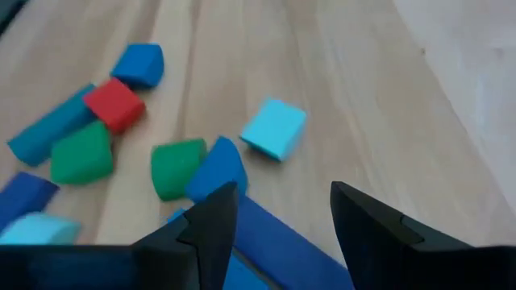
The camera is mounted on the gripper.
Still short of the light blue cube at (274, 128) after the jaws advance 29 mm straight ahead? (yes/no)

Yes

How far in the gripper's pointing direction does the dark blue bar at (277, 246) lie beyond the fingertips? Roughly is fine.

1 cm

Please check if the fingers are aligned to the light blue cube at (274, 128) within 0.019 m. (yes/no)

Yes

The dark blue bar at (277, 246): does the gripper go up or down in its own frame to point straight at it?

Down

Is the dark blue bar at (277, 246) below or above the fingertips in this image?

Below

